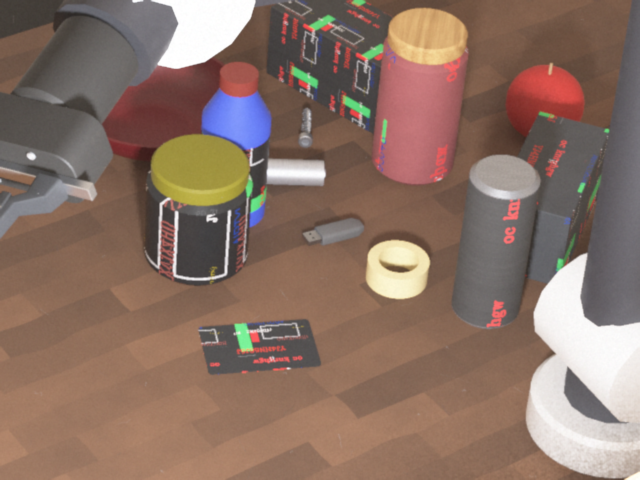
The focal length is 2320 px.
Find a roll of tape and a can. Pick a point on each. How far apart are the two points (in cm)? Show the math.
Roll of tape: pixel (394, 280), depth ≈ 180.2 cm
Can: pixel (495, 241), depth ≈ 173.3 cm
Offset in the image plane ≈ 7.9 cm
Depth offset = 180.2 − 173.3 = 6.9 cm
Straight-line distance = √(offset in the image plane² + depth offset²) = √(7.9² + 6.9²) = 10.5 cm
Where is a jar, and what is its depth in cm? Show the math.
Position in the image: (420, 96)
Edges: (410, 184), (430, 9)
Span in pixels = √((430 − 410)² + (184 − 9)²) = 176 px
Physical span ≈ 14.7 cm
Depth = focal length × physical span / span in pixels = 2320 × 14.7 / 176 = 193.8 cm
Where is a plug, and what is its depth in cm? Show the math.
Position in the image: (334, 232)
Edges: (304, 239), (363, 225)
Span in pixels = √((363 − 304)² + (239 − 225)²) = 61 px
Physical span ≈ 5.1 cm
Depth = focal length × physical span / span in pixels = 2320 × 5.1 / 61 = 194.0 cm
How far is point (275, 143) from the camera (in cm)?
196.1
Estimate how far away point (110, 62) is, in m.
1.332
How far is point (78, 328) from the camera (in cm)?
175.8
